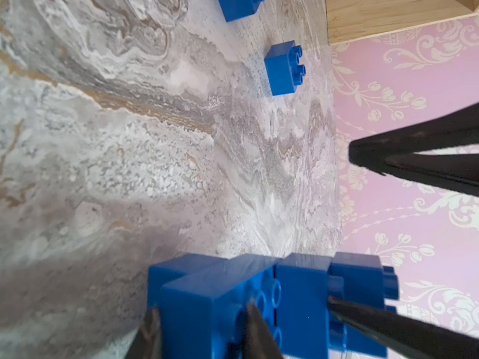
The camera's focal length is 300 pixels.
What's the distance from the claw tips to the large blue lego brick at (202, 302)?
0.6 inches.
